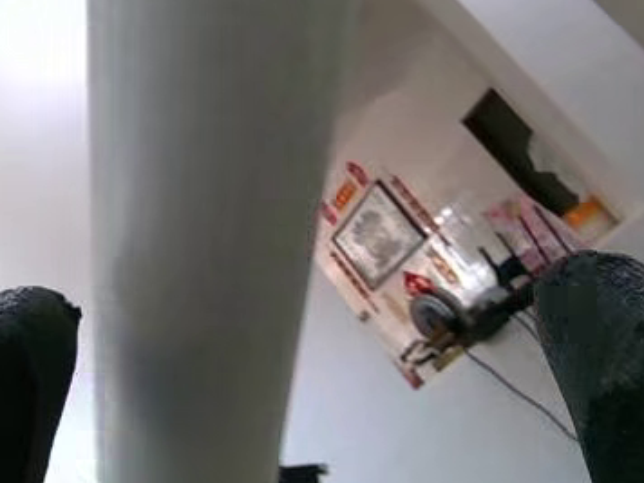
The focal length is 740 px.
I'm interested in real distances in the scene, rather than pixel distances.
- What is the Euclidean distance between the spot at 190,161 and the spot at 241,243?
- From the spot at 190,161 to the spot at 241,243 it is 0.5 inches.
- Report the point-to-point distance between the spot at 127,339 and the spot at 201,17.
- Going straight from the spot at 127,339 to the spot at 201,17 covers 1.7 inches.
- Can you tell how far the spot at 127,339 is from the camera?
- In this image, the depth of the spot at 127,339 is roughly 3.6 inches.
- Has the spot at 241,243 got more than 2 inches of space between it and the camera? (yes/no)
- Yes
- how far away is the spot at 190,161 from the camera in this shot
- From where the picture was taken, the spot at 190,161 is about 3.2 inches away.
- Does the spot at 563,322 appear closer to the camera than the spot at 201,17 in this picture? (yes/no)
- No
- Taking depth into account, what's the distance between the spot at 570,333 and the spot at 134,283?
- The estimated distance from the spot at 134,283 to the spot at 570,333 is 2.1 inches.
- How far away from the viewer does the spot at 134,283 sit?
- The range from the camera to the spot at 134,283 is 3.5 inches.
